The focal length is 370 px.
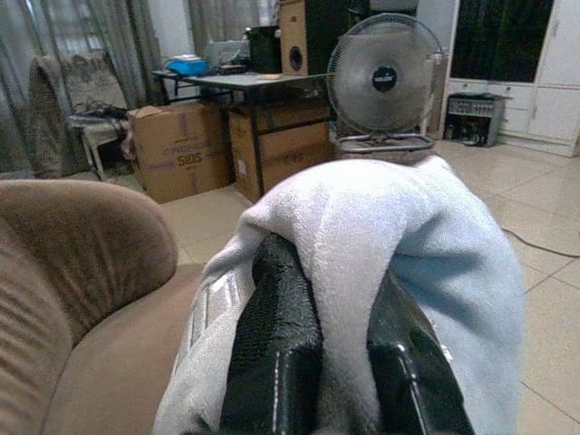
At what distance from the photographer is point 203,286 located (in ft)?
0.41

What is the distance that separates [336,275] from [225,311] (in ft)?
0.18

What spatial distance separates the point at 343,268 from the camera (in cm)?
6.2

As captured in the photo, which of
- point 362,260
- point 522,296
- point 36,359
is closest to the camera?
point 362,260

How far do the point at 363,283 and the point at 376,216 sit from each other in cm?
1.4

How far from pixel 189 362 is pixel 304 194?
51 millimetres

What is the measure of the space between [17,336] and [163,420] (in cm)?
66.9

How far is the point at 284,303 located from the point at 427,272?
0.187ft

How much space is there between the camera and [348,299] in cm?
6.0

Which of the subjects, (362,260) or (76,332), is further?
(76,332)

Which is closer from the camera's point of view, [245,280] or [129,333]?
[245,280]

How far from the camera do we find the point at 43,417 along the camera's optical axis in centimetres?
58.8

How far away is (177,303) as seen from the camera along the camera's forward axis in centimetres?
81.3

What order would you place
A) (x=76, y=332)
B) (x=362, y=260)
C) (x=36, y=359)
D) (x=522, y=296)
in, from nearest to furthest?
1. (x=362, y=260)
2. (x=522, y=296)
3. (x=36, y=359)
4. (x=76, y=332)

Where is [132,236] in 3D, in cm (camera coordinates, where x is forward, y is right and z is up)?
(83.0, -35.3, -4.3)

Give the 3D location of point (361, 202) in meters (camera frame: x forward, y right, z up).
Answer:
(0.070, 0.013, 0.003)

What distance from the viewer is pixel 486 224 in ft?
0.37

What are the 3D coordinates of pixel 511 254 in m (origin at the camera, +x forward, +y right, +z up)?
(0.115, 0.068, -0.011)

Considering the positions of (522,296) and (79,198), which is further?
(79,198)

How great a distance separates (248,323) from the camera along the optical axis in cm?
6.4

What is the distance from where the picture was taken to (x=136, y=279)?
33.42 inches

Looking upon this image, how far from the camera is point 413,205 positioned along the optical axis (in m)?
0.09
